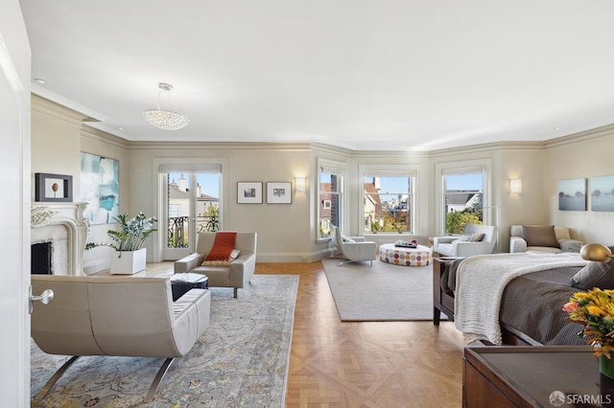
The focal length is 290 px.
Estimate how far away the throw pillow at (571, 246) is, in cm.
526.2
